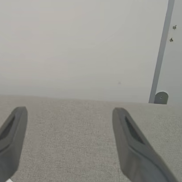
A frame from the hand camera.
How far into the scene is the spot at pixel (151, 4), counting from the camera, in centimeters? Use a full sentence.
The spot at pixel (151, 4) appears at a camera distance of 58.1cm.
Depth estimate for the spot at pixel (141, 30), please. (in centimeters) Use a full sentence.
From the lens, the spot at pixel (141, 30) is about 61.4cm away.
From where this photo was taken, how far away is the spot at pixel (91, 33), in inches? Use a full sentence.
The spot at pixel (91, 33) appears at a camera distance of 24.4in.
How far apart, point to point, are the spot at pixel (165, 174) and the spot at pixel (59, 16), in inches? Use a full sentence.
Taking depth into account, the spot at pixel (165, 174) and the spot at pixel (59, 16) are 22.9in apart.
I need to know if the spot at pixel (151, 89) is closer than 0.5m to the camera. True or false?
false
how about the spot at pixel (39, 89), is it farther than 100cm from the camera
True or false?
false
